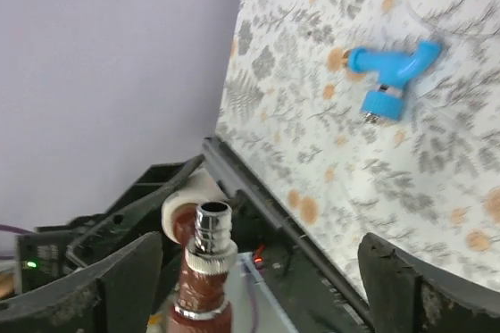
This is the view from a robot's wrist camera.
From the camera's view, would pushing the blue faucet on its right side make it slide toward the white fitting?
yes

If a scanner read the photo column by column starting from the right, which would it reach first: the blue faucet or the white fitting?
the blue faucet

